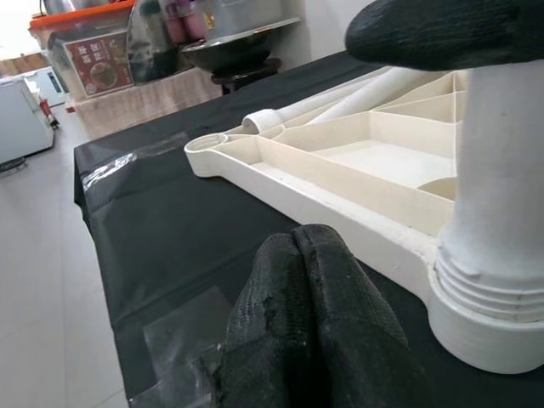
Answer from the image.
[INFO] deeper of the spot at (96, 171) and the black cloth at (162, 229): the spot at (96, 171)
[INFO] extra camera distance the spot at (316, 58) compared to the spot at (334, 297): 95.3 centimetres
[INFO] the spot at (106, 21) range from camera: 102.4 centimetres
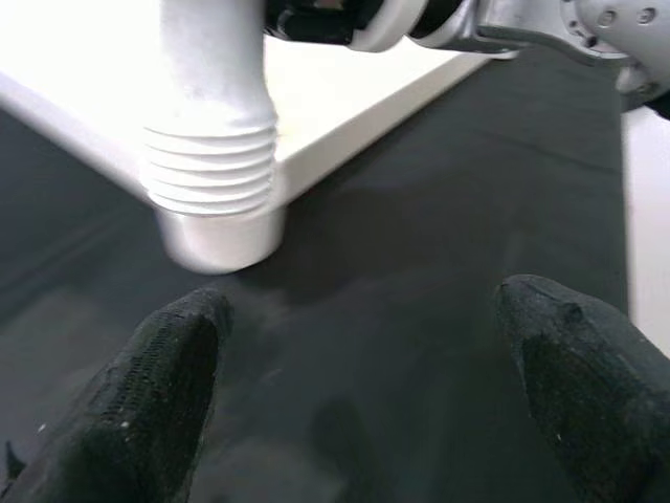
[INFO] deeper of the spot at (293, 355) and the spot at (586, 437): the spot at (293, 355)
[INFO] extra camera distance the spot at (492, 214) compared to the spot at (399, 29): 16.9 centimetres
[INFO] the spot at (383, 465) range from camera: 17.9 centimetres
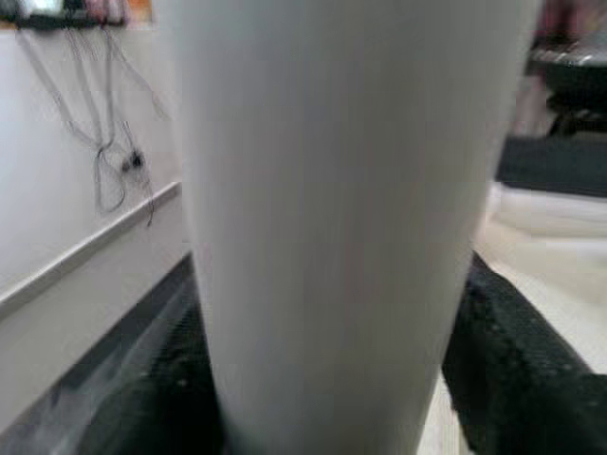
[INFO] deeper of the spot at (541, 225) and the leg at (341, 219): the spot at (541, 225)
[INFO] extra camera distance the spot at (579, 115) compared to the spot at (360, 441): 76.4 centimetres
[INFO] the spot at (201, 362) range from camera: 6.1 centimetres
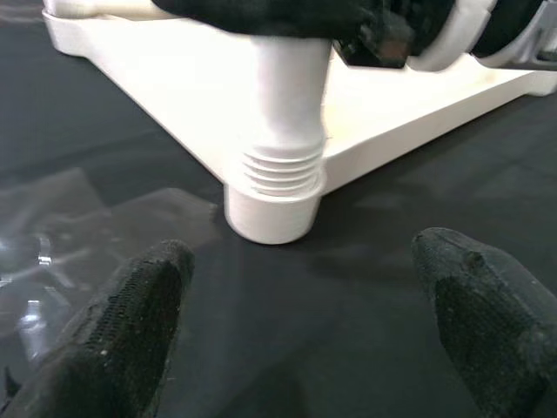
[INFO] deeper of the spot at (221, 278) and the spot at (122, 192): the spot at (122, 192)
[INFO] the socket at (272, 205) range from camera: 18.2 centimetres
